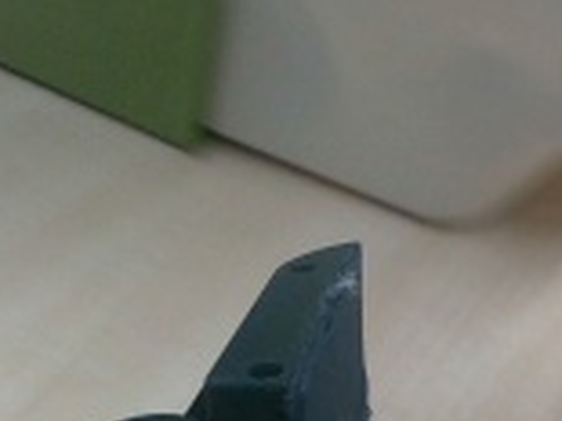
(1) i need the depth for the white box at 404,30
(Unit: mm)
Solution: 161 mm.
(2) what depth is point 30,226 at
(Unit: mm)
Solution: 224 mm.
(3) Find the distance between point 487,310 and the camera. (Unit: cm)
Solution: 17.6 cm.
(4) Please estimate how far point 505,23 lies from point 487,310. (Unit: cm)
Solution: 6.6 cm.
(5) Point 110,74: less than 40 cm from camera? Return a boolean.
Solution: True
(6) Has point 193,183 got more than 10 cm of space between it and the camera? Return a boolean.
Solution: True
